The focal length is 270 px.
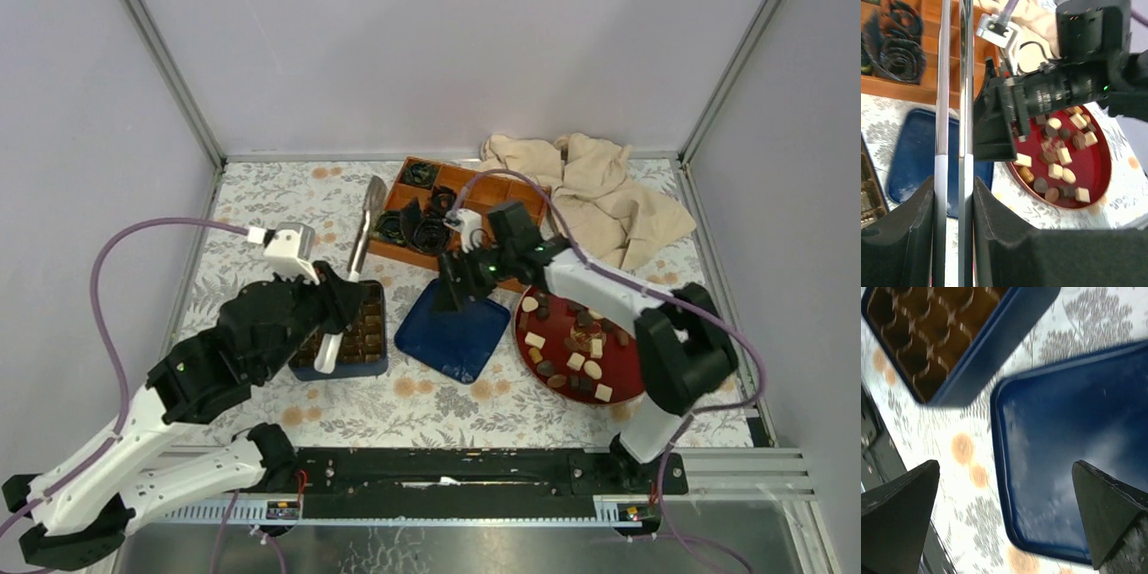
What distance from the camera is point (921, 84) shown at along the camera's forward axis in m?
0.470

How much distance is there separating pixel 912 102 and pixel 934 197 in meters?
0.420

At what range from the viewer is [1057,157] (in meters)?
0.627

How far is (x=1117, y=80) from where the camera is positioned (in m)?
0.310

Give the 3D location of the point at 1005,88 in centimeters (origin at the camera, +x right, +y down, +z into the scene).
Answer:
(0.0, -5.8, 28.5)

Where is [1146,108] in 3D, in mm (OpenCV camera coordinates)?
(146, -37, 306)

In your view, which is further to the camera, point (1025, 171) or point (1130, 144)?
point (1130, 144)

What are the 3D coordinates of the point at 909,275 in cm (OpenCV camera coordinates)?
(-2.4, 3.4, 6.5)

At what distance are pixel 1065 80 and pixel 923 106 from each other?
287 millimetres

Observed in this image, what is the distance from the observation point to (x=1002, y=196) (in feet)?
1.703

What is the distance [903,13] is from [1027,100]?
32.8 cm

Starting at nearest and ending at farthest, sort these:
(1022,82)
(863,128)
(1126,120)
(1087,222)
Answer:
1. (1022,82)
2. (863,128)
3. (1087,222)
4. (1126,120)

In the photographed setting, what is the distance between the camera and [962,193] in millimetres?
109

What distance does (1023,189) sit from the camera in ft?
1.805

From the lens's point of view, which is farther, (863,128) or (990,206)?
(863,128)

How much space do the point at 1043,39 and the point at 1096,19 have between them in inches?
17.11

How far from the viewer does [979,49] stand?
0.624 meters

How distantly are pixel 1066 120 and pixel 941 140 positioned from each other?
1.971 ft

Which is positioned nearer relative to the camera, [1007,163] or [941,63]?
[941,63]

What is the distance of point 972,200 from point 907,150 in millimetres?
374

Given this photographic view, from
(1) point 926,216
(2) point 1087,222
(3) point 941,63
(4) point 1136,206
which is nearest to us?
(1) point 926,216

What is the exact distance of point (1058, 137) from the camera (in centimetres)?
65.3

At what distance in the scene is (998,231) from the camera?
76 mm
